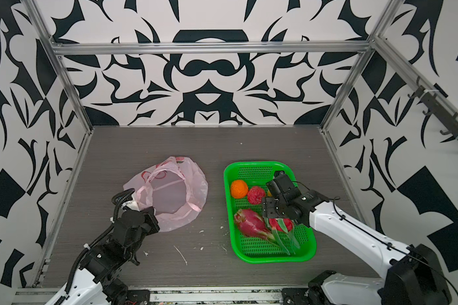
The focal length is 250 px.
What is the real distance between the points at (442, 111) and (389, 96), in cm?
22.8
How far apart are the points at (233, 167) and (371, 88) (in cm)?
61.9
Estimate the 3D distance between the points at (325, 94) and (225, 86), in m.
0.476
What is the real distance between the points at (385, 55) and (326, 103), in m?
0.335
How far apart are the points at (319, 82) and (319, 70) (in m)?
0.061
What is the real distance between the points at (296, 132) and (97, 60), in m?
0.963
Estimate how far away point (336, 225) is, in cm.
53.0
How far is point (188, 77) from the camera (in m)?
1.086
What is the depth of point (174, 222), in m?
0.890
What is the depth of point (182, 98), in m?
1.167
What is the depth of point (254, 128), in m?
1.280
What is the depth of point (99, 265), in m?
0.554
